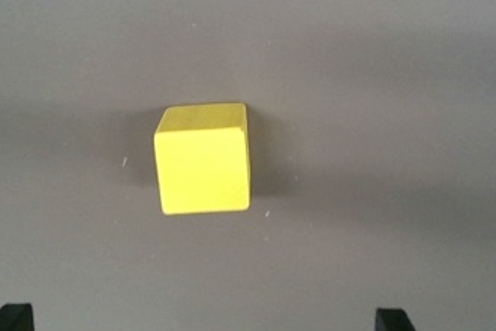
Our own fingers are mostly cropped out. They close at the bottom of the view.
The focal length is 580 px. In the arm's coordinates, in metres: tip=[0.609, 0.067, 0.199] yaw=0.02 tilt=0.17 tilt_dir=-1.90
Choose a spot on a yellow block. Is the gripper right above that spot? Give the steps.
Yellow block: at (200, 138)
Where the gripper would land: (241, 143)
Offset right in the picture ≈ -0.023 m
Offset up in the picture ≈ 0.002 m
Picture right, in the arm's axes = (cos(yaw), sin(yaw)) = (cos(0.02), sin(0.02)) = (1.000, 0.020)
Picture up, in the arm's axes = (-sin(yaw), cos(yaw)) = (-0.020, 1.000)
Move = offset right × picture right + offset up × picture up = -0.023 × (1.000, 0.020) + 0.002 × (-0.020, 1.000) = (-0.023, 0.002) m
Target = tip + move = (0.609, 0.067) + (-0.023, 0.002) = (0.586, 0.069) m
Length of the move = √((-0.023)² + 0.002²) = 0.023 m
Lined up (within 0.02 m)? 0.023 ≥ 0.02, so no
